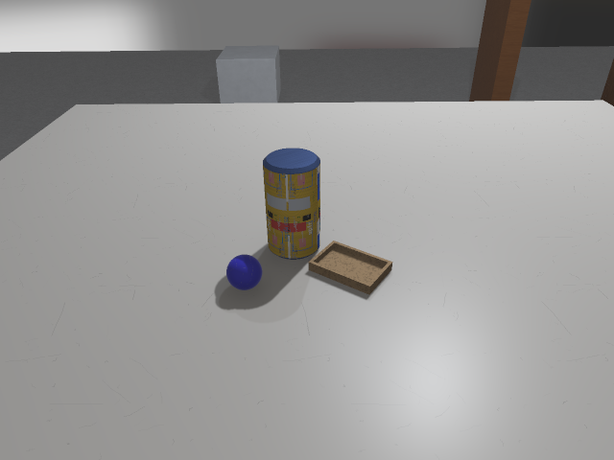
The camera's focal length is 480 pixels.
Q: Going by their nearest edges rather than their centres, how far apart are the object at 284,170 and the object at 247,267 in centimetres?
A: 4 centimeters
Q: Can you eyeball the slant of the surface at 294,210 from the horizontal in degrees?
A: 90°
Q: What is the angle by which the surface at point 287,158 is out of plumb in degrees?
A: 90°
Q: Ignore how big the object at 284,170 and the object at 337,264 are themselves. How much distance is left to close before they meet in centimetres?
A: 1 centimeter
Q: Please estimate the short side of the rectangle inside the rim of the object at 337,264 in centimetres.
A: 5 centimeters
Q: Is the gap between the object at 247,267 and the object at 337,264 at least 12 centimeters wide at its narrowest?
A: No
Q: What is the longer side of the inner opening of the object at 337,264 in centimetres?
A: 7 centimeters
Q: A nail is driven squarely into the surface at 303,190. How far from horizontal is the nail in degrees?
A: 0°
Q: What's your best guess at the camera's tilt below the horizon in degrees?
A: 32°
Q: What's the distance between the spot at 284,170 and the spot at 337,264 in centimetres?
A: 13 centimeters
